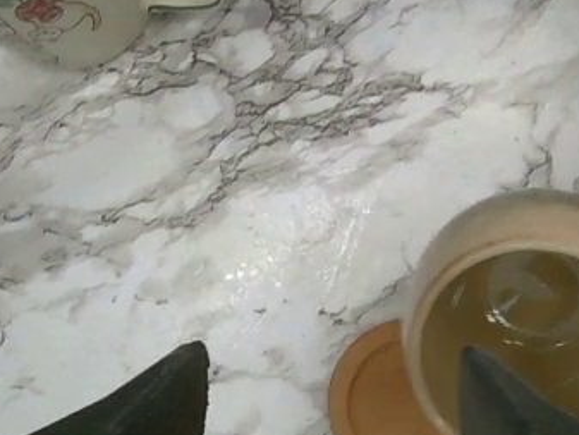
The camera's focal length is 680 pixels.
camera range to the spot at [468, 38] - 359 millimetres
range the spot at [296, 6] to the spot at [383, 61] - 56 millimetres
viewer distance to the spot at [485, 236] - 218 millimetres
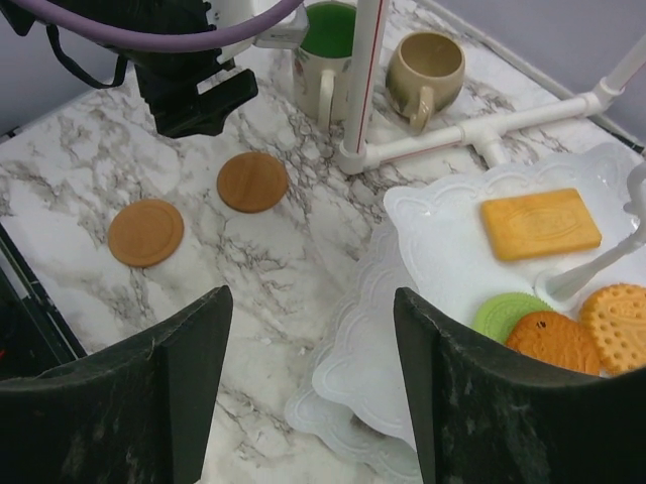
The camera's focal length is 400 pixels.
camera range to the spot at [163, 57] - 290 millimetres
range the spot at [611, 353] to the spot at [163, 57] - 331 millimetres
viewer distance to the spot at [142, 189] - 508 millimetres
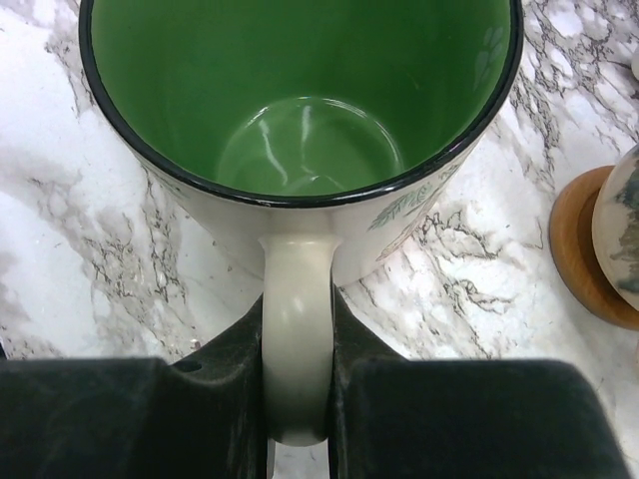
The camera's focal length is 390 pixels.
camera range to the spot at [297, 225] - 86 millimetres
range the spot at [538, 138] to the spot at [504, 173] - 33 millimetres
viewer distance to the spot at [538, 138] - 223 millimetres
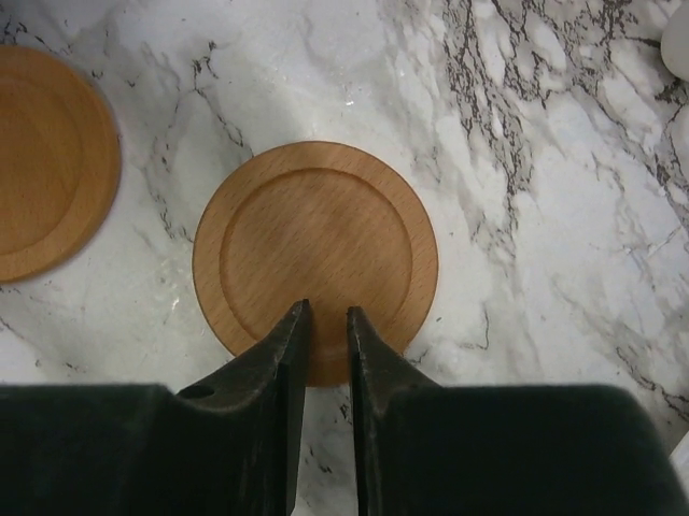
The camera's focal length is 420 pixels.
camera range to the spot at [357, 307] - 142 millimetres
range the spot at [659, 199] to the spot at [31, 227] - 240 millimetres
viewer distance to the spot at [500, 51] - 167 millimetres
